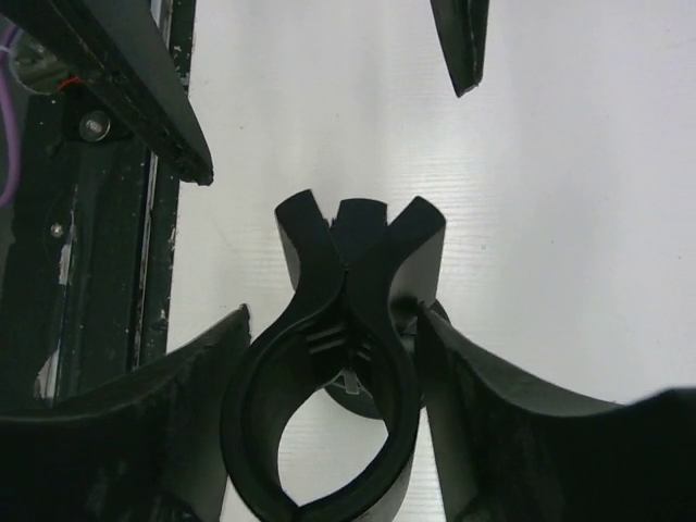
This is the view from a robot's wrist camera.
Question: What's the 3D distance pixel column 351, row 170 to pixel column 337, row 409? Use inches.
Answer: 7.7

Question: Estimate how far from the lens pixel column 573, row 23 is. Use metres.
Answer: 0.359

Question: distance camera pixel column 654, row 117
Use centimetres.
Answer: 33.9

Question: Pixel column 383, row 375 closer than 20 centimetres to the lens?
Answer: yes

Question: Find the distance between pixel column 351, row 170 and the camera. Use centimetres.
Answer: 36.1

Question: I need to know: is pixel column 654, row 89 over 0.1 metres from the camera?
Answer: yes

